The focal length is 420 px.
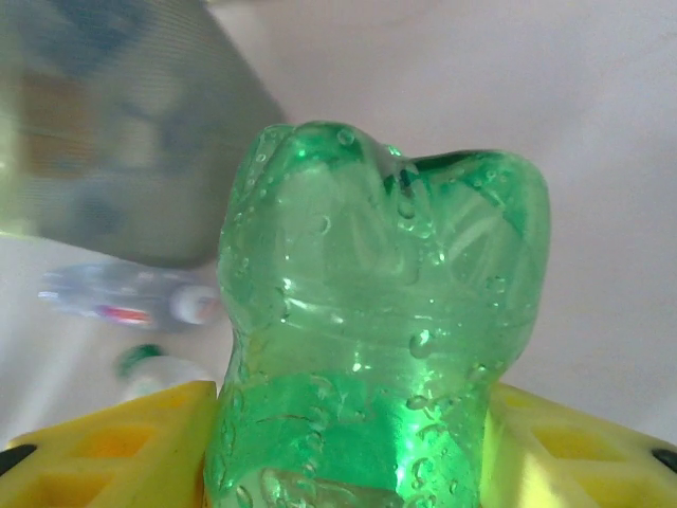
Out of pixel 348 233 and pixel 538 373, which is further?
pixel 538 373

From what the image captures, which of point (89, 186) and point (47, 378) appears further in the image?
point (47, 378)

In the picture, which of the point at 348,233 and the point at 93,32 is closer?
the point at 348,233

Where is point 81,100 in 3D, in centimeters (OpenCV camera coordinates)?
(-13.1, -7.9, 21.2)

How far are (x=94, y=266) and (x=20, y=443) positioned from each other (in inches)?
14.23

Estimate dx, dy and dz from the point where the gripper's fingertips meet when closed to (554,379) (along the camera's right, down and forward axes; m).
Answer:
(0.131, 0.043, 0.157)

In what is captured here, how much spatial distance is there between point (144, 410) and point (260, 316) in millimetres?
30

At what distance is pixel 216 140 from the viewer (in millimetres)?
298

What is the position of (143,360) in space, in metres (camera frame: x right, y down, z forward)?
(-0.153, 0.084, 0.328)

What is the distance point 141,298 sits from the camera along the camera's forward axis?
338 mm

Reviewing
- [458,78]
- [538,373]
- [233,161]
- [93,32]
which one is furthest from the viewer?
[458,78]

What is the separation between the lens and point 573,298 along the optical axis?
260mm

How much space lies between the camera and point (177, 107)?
26.0cm

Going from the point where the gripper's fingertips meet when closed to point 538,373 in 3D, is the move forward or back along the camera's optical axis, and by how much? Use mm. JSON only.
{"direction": "forward", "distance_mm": 161}

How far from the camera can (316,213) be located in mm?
61

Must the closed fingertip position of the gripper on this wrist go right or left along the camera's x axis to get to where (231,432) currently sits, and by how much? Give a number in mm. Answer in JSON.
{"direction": "left", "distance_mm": 18}

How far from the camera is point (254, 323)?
6.8 centimetres

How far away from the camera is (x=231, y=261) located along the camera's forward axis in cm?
6.8

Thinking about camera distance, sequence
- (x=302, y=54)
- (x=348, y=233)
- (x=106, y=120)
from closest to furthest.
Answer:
(x=348, y=233) → (x=106, y=120) → (x=302, y=54)

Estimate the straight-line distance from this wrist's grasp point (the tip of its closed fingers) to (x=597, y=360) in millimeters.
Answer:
218

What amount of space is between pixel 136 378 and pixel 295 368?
0.295 m

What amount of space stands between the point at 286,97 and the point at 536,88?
0.749 ft

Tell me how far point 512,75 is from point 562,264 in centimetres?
15.7

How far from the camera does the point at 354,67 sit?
39.1cm

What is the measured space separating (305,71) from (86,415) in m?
0.394

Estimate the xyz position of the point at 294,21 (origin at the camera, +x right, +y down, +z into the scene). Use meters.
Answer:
(-0.045, -0.251, 0.445)

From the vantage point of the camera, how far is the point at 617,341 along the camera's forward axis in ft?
0.801
